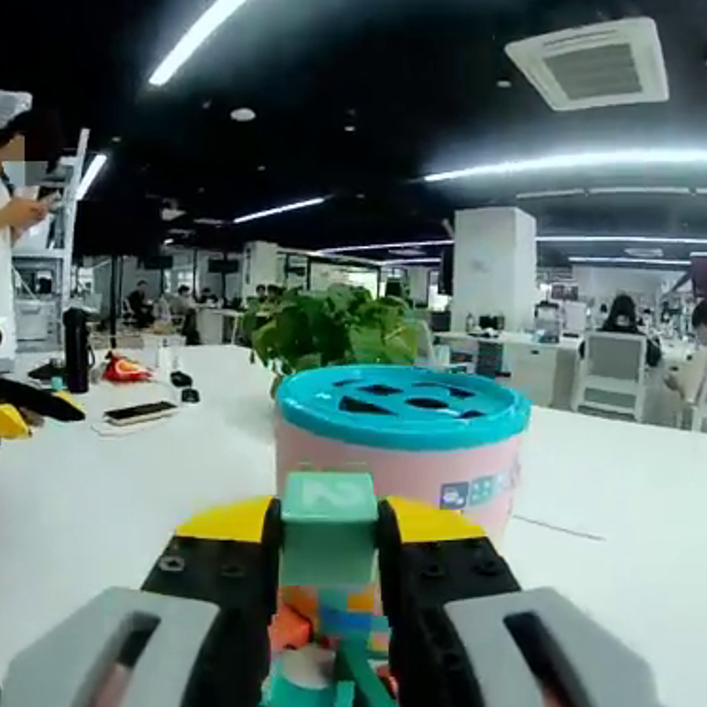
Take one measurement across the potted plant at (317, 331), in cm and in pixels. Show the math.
Physical size ≈ 32.6 cm
Opposite edges: (251, 344), (408, 315)
Apparent size = √((408 − 251)² + (344 − 315)²) = 160 px
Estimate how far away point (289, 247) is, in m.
6.33
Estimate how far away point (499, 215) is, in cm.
523.8
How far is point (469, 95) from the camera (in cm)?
263.3
